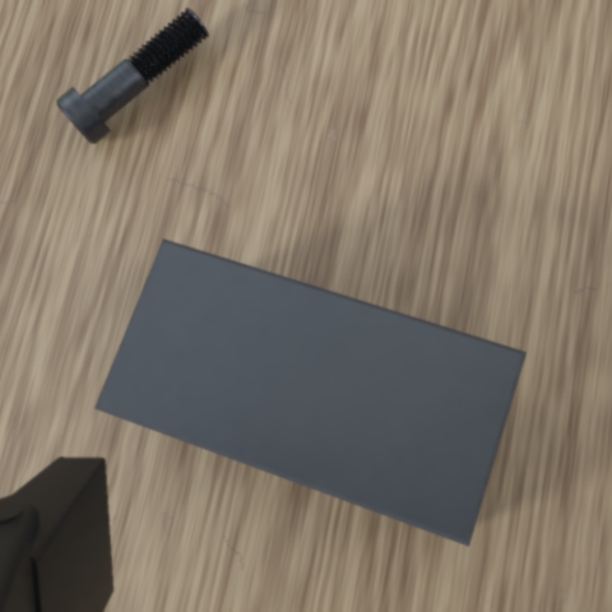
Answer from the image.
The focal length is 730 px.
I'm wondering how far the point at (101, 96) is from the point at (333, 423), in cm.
11.6 centimeters.
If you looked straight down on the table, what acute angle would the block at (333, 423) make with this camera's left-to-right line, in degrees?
20 degrees.
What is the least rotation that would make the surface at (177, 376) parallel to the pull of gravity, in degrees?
90 degrees.
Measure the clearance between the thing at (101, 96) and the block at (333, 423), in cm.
5.2 centimeters.
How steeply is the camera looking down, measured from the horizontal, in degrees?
74 degrees.
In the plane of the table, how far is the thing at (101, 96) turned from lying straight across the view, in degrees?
40 degrees.
